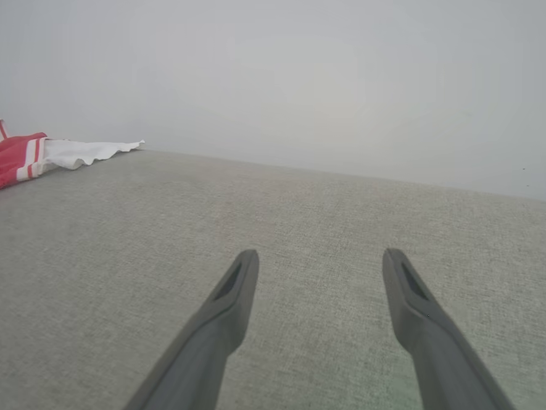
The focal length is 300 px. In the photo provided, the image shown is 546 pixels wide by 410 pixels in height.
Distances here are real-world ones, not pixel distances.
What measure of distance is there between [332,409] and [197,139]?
20.11 inches

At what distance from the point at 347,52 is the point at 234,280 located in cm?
38.1

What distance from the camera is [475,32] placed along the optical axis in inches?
12.42

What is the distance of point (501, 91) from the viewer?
33.4cm

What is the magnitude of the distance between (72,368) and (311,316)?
0.411ft

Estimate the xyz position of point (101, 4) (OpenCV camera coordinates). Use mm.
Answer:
(-263, -309, 494)

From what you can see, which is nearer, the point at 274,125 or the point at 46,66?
the point at 274,125

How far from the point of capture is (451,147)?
0.394m

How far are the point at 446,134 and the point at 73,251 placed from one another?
0.428 meters

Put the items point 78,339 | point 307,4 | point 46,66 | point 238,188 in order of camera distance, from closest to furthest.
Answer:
point 78,339 → point 238,188 → point 307,4 → point 46,66

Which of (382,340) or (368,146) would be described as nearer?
(382,340)

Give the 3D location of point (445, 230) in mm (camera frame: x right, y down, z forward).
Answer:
(129, 19, 214)

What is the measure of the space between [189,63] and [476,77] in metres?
0.407

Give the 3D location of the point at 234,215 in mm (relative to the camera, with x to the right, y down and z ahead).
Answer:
(-31, 9, 257)

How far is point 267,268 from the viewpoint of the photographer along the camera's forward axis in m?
0.201

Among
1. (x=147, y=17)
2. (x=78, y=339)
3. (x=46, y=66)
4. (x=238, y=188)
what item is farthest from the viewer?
(x=46, y=66)

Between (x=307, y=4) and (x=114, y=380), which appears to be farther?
(x=307, y=4)

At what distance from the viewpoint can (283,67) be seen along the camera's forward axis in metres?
0.432

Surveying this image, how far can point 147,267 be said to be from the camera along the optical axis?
8.58 inches

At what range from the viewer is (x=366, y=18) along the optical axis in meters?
0.355

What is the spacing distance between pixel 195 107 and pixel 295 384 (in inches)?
18.99

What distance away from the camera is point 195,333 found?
7.6cm

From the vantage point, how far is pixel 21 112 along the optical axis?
0.735 meters
